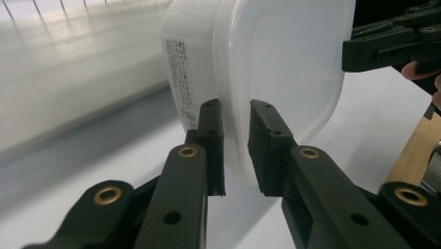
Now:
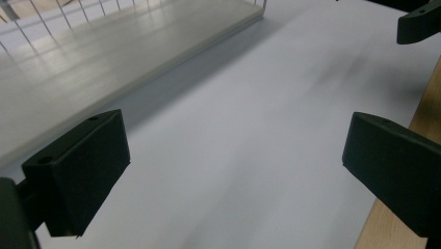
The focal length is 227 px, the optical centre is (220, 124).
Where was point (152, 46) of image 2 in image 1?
[151, 57]
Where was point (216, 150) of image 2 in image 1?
hidden
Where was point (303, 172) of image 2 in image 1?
[272, 233]
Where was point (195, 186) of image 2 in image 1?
hidden
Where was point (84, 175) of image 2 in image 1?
on the gripper
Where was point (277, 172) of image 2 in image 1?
[249, 229]
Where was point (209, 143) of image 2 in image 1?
hidden
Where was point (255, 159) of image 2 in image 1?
[231, 210]
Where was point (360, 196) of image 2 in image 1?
out of view
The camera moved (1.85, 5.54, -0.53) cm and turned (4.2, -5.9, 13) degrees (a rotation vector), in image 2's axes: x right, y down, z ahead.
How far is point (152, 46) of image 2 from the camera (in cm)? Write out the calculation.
Same point in image 1: (151, 57)
Lens distortion: small
With the camera's turn undone = (151, 57) rotated by (-4.2, 5.9, -13) degrees = (166, 90)
Parallax in y = 90 - 46 = 44 px
Pixels from centre = 90 - 124 = -34 px
Depth = (focal length * move down - pixels from centre * move ahead) / parallax = (227 * 5.54 - (-34) * (-0.53)) / 44 = (1257.58 - 18.02) / 44 = 1239.56 / 44 = 28.2 cm
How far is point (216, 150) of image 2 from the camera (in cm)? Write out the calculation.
Same point in image 1: hidden, so can't triangulate
Depth ≈ 20.3 cm
